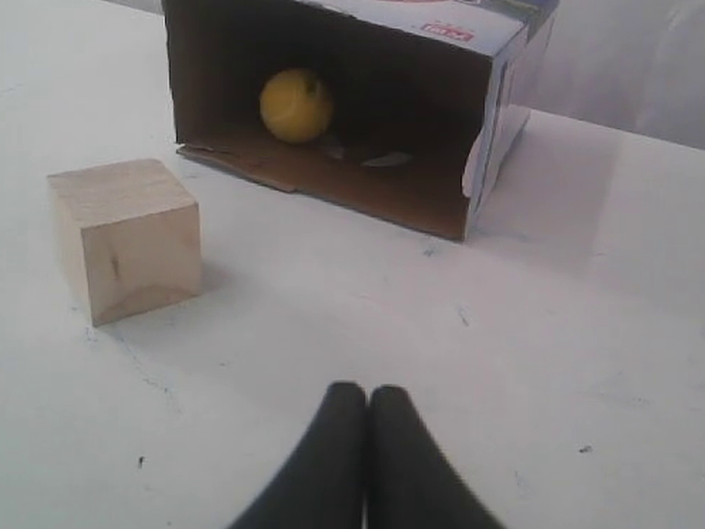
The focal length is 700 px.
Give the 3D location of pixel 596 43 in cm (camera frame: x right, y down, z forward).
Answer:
(25.3, -22.9, 72.1)

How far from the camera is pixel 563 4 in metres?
0.716

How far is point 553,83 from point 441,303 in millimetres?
434

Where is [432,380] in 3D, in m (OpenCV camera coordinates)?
(0.042, 0.061, 0.370)

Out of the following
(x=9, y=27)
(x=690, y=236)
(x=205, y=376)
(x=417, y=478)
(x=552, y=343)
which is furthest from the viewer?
(x=9, y=27)

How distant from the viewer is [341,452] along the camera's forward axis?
9.2 cm

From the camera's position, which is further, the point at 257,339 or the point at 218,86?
the point at 218,86

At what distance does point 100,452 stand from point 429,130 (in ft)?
1.344

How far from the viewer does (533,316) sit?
424 millimetres

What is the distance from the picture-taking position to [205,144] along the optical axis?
0.550m

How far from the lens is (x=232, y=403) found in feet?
1.128

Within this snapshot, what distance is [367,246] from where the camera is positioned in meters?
0.467

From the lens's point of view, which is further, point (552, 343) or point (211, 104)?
point (211, 104)

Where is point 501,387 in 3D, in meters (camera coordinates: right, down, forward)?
(0.079, 0.065, 0.371)

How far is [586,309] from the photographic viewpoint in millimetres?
436

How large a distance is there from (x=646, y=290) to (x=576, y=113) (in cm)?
36.1

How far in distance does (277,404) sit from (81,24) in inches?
23.18

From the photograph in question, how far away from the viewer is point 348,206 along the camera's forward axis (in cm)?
50.4

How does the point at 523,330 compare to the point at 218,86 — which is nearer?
the point at 523,330

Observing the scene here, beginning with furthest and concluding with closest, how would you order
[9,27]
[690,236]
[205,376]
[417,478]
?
[9,27] → [690,236] → [205,376] → [417,478]

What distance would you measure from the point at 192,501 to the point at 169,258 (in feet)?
0.449

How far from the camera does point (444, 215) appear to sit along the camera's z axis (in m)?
0.499

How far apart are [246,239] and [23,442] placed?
7.43 inches
